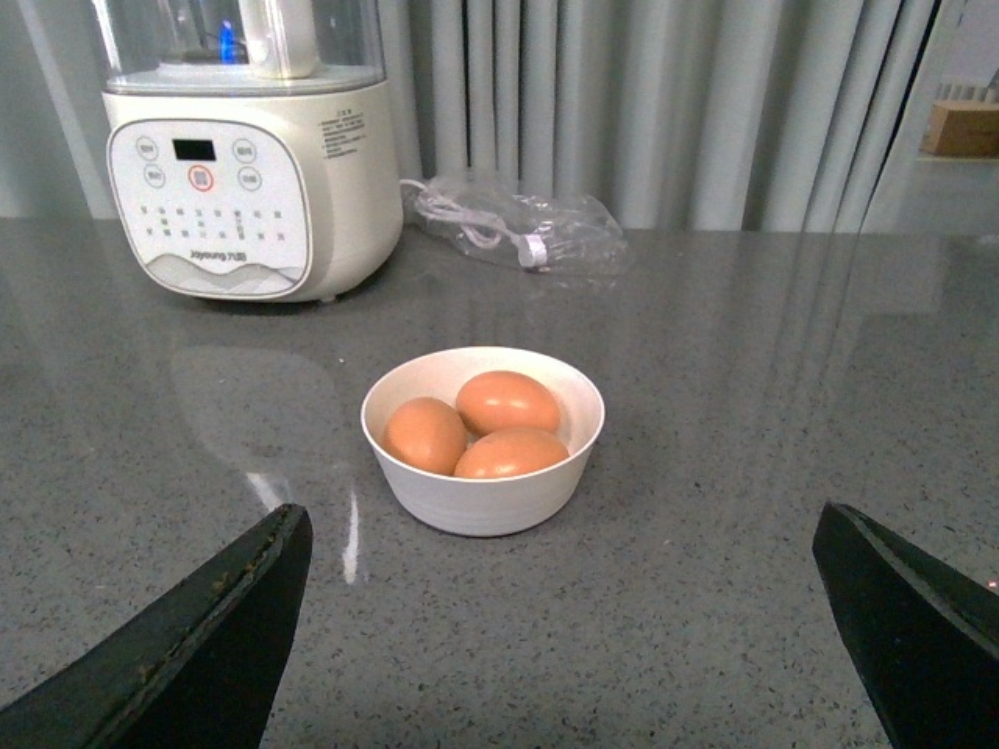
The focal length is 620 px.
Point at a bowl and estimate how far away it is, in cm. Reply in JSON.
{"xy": [479, 507], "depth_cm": 27.5}
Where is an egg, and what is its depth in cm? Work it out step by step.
Position in the image: (515, 451)
Endpoints: (461, 457), (563, 447)
Apparent size = √((563 − 461)² + (457 − 447)²) = 102 px
True size ≈ 4.9 cm
Depth = focal length × true size ÷ apparent size = 620 × 4.9 ÷ 102 = 29.8 cm
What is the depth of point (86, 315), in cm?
51.9
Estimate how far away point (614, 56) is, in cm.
65.1
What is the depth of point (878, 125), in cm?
64.7
